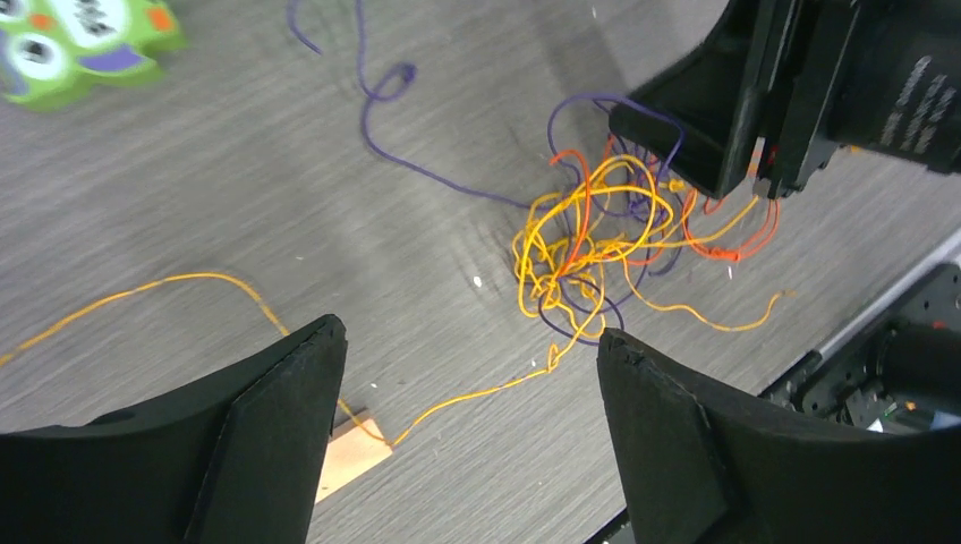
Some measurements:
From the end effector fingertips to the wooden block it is 14.1 cm.
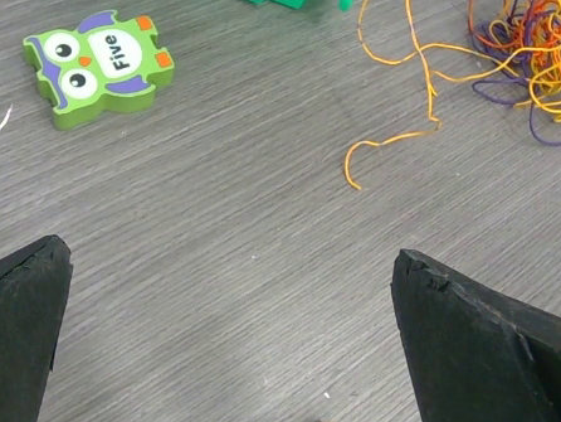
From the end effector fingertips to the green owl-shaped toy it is 17.3 cm.
